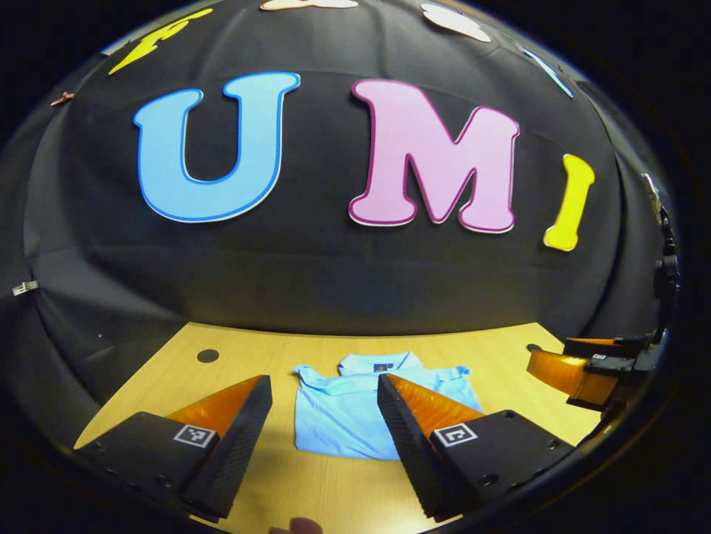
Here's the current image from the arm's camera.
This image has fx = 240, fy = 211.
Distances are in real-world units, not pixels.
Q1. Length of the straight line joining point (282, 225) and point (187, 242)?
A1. 20.6 cm

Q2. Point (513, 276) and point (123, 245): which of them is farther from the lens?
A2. point (513, 276)

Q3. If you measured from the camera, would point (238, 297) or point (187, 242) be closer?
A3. point (187, 242)

